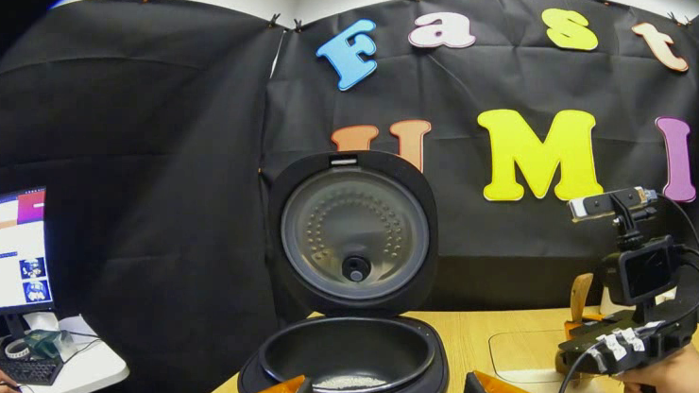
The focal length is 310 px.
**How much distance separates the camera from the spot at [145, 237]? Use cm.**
70.4 cm.

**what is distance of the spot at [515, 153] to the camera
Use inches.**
27.3 in.

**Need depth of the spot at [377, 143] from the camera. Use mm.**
876 mm.

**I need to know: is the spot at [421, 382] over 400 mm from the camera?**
No.

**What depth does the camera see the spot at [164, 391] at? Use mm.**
608 mm.

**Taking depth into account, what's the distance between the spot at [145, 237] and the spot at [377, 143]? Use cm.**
73.5 cm.

